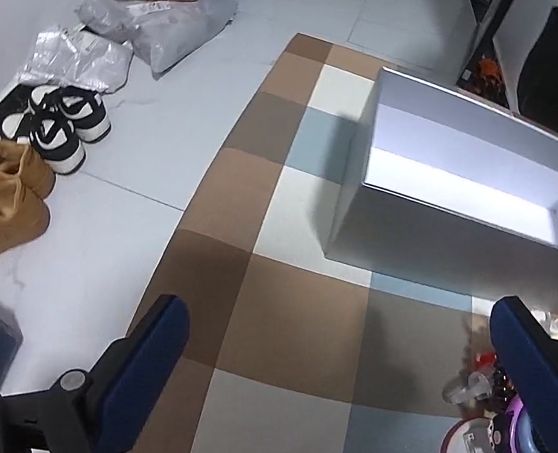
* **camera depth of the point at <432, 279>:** 18.7 centimeters
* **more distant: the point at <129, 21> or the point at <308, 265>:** the point at <129, 21>
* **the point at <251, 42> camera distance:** 101.6 centimeters
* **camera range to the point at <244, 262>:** 18.8 centimeters
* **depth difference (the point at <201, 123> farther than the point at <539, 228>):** 59.1 centimeters
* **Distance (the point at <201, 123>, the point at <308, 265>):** 70.0 centimeters
